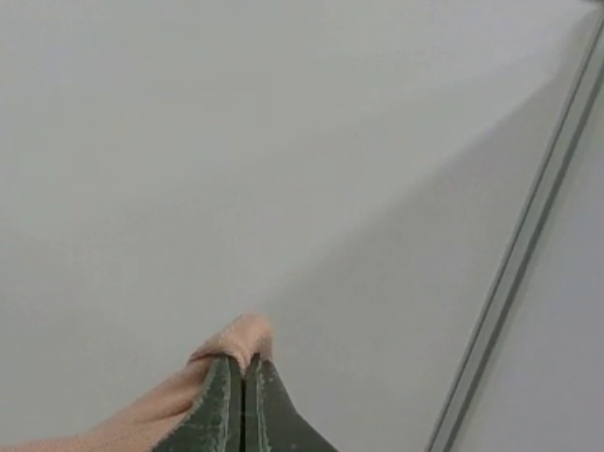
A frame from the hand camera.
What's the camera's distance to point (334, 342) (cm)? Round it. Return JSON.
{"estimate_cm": 81}
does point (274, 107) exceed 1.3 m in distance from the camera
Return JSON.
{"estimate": false}
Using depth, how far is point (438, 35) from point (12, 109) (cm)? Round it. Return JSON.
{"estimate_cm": 49}
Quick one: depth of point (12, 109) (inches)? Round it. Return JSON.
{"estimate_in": 29}
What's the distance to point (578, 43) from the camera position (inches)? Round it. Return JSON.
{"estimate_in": 30}
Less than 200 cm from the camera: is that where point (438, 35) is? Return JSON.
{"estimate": true}
